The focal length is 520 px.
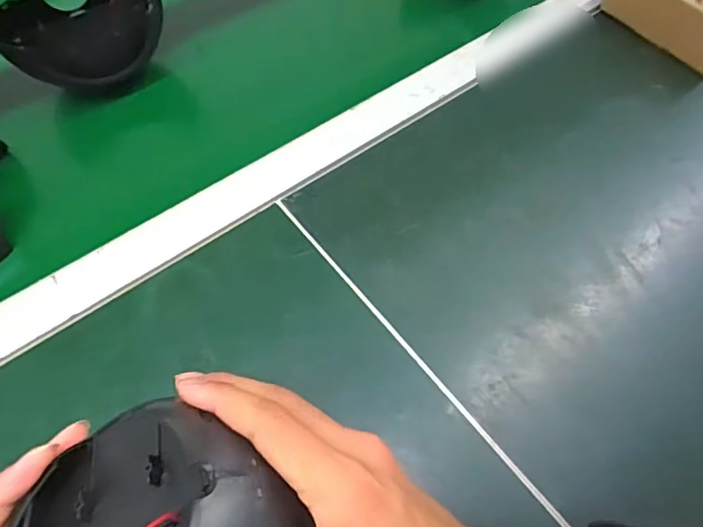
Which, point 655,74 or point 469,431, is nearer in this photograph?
point 469,431

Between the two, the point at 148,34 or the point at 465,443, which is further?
the point at 148,34

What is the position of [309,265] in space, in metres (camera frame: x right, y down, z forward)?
(-0.030, 0.001, 0.379)

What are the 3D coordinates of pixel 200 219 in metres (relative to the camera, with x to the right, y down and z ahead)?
(-0.114, -0.034, 0.395)

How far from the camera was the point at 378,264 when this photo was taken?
15.27 inches

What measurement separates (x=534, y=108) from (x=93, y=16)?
38.8 cm

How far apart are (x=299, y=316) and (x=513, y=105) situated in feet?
0.95

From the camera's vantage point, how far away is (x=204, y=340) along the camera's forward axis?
0.35 meters

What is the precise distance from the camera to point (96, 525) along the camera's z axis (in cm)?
23.0

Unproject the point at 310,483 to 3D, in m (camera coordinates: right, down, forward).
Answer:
(-0.016, 0.087, 0.208)

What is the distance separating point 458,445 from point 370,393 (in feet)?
0.21

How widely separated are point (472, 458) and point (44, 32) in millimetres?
440

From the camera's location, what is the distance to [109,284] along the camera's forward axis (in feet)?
1.21

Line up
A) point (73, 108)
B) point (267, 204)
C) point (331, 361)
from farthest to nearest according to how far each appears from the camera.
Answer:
point (73, 108), point (267, 204), point (331, 361)

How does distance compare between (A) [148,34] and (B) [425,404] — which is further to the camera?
(A) [148,34]

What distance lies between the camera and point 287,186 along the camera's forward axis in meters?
0.42

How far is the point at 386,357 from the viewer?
35.1 cm

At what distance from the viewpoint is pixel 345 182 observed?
42.1 centimetres

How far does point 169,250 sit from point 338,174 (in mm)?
144

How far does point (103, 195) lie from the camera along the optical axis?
0.54 m

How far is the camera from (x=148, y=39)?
433 mm

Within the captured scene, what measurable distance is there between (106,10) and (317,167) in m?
0.21

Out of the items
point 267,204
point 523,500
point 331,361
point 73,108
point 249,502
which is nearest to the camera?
point 249,502
